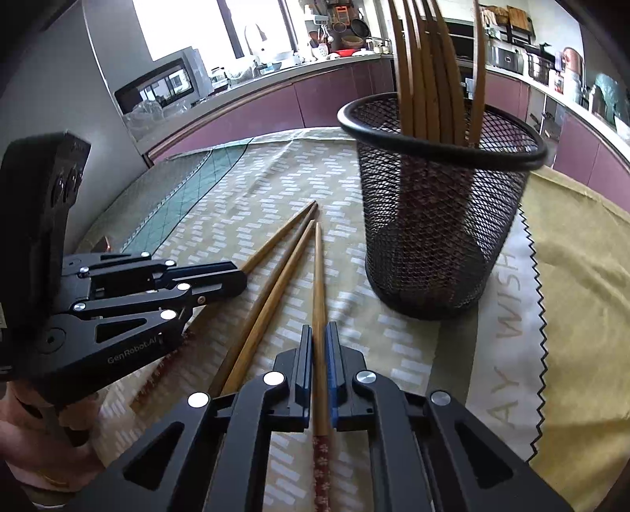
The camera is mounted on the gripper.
> Work out whether the spot at 236,317 or the spot at 360,225 is the more distant one.
The spot at 360,225
> In this image, which is closer: the spot at 280,415 or the spot at 410,117?
The spot at 280,415
> Estimate how far from the lens the spot at 338,230 is. Answer in metres.
0.18m
> Distance from camera to the spot at 365,435: does it exceed 0.2m?
Nope
> How far does the spot at 236,317 sit from the spot at 338,230, in metres?
0.10m
